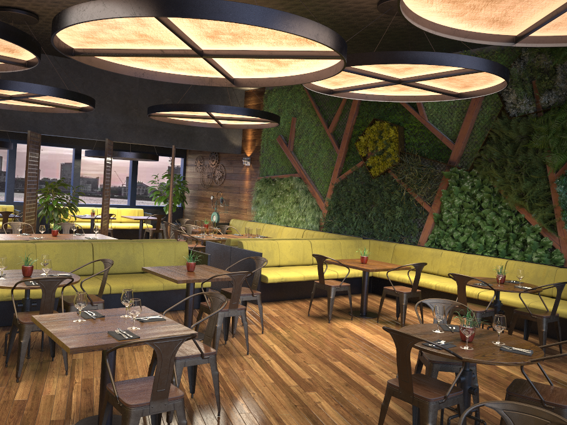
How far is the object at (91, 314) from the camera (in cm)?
418.9
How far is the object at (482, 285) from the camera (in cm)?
691.5
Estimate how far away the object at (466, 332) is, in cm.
392.4
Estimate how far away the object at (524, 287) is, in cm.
682.9
